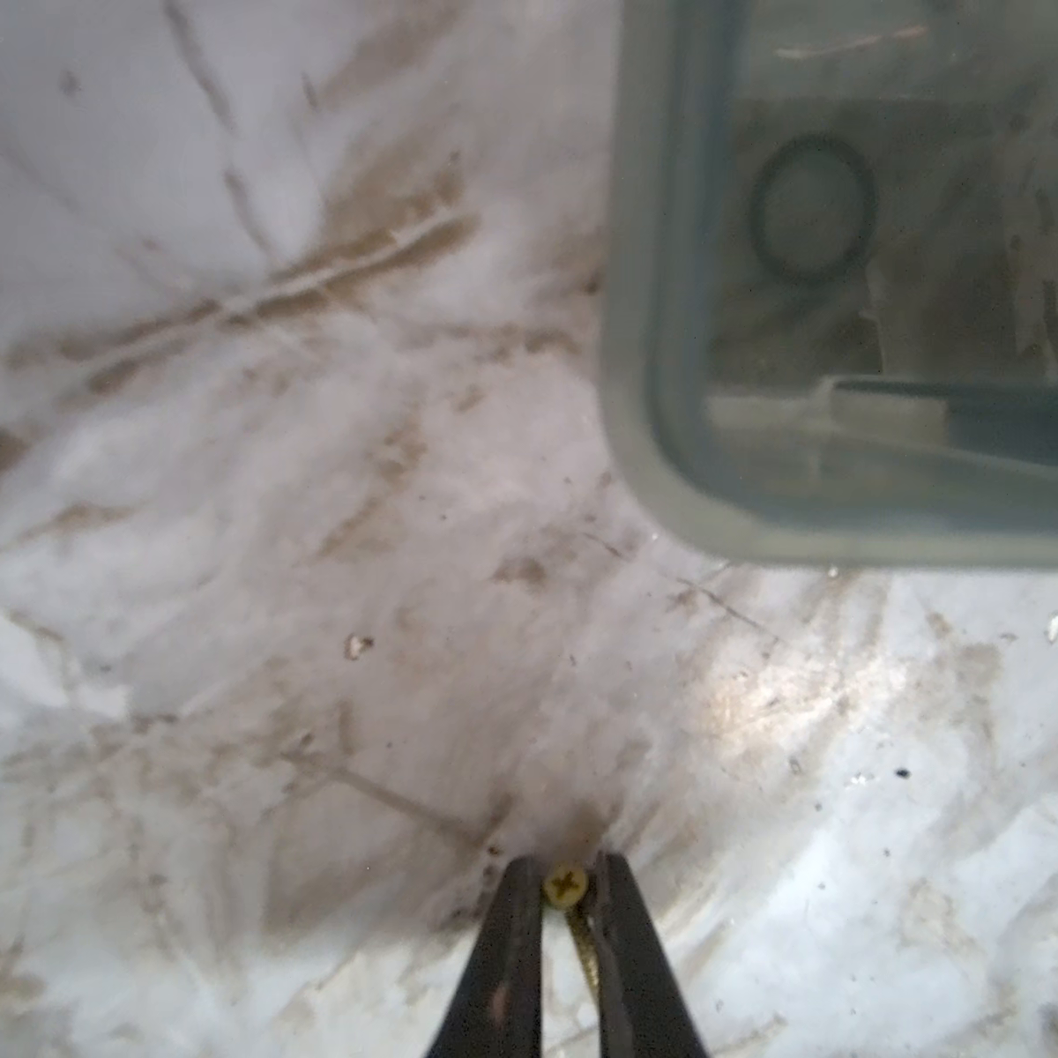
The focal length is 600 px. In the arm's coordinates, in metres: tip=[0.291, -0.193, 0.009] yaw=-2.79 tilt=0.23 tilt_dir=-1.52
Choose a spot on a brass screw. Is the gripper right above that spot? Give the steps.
Brass screw: pixel (567, 883)
Going straight down, the gripper lands at: (564, 886)
Gap right in the image: about 0.001 m
Gap up in the image: about 0.001 m
Image right, in the arm's axes = (cos(yaw), sin(yaw)) = (cos(-2.79), sin(-2.79)) = (-0.939, -0.344)
Image up, in the arm's axes = (-sin(yaw), cos(yaw)) = (0.344, -0.939)
Move = gap right * image right + gap up * image up = 0.001 * (-0.939, -0.344) + 0.001 * (0.344, -0.939) = (-0.001, -0.001) m
Target = tip + move = (0.291, -0.193) + (-0.001, -0.001) = (0.290, -0.194) m
Distance to move = sqrt((-0.001)^2 + (-0.001)^2) = 0.001 m
Lined up (within 0.02 m)? 0.001 < 0.02, so yes
